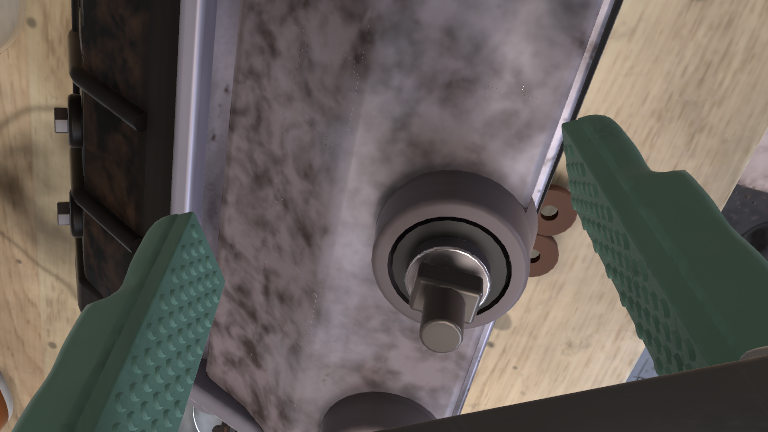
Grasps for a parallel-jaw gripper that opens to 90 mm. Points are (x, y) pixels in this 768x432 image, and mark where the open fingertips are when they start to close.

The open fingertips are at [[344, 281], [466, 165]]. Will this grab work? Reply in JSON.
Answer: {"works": false, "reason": "slips"}

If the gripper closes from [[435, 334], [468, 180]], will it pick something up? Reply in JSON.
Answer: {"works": true}

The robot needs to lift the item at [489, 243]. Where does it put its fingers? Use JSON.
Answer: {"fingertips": [[418, 339], [490, 174]]}

